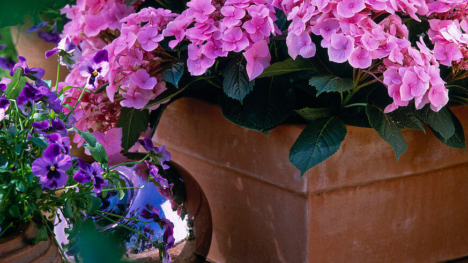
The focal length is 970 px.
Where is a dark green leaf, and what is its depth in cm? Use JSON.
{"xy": [317, 143], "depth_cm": 130.3}
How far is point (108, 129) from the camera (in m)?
1.455
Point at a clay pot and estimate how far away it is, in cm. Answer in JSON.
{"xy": [342, 200], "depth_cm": 138.5}
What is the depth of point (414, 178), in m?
1.440
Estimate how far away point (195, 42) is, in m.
1.305
